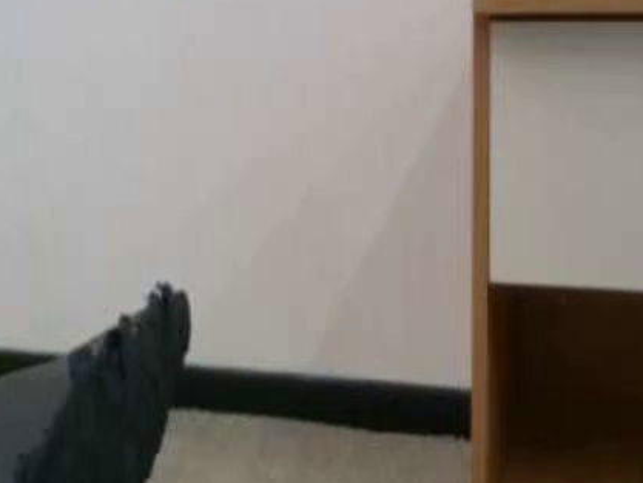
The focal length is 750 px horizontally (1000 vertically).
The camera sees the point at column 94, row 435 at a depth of 10 centimeters.
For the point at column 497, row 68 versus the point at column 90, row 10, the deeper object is the point at column 90, row 10.
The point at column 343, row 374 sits 98 centimeters from the camera.
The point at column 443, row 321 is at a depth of 91 centimeters.
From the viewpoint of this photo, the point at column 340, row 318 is 96 centimeters away.
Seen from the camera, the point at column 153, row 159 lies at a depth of 99 centimeters.
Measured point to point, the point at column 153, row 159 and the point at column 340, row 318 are 28 centimeters apart.
